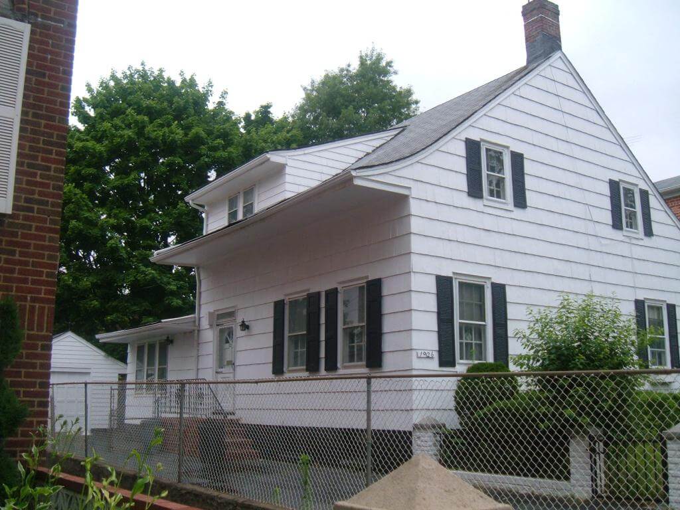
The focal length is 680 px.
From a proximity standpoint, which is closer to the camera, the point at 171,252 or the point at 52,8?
the point at 52,8

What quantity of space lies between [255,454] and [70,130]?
2302 centimetres

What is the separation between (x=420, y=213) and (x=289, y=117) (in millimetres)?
27004

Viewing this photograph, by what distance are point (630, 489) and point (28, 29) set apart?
19.9 feet

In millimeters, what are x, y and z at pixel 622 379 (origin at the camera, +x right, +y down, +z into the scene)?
(2960, 1304, 7156)

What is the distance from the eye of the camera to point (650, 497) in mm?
5750

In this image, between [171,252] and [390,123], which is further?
[390,123]

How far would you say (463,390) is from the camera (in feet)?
31.4

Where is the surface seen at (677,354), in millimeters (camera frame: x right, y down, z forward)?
(6727, 1991, 13609)

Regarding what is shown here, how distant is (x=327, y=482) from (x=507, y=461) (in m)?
1.74

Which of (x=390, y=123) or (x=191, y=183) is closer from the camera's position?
(x=191, y=183)

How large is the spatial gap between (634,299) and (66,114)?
11.6 m

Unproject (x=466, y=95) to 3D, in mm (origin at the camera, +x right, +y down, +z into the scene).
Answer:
(2814, -3537, 15195)

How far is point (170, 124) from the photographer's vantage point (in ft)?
89.7

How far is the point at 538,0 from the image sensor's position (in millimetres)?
14109

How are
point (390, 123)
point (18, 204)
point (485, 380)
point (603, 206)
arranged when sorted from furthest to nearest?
point (390, 123), point (603, 206), point (485, 380), point (18, 204)

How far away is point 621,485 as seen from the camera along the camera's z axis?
5.72 meters

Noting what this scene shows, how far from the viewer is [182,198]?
27.0m

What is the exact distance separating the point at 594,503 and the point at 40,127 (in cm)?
564

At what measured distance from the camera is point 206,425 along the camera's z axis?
821cm

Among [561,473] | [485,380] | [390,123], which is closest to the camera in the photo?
[561,473]

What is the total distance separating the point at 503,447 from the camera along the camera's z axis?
691 cm

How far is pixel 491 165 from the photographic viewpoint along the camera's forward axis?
1216 cm
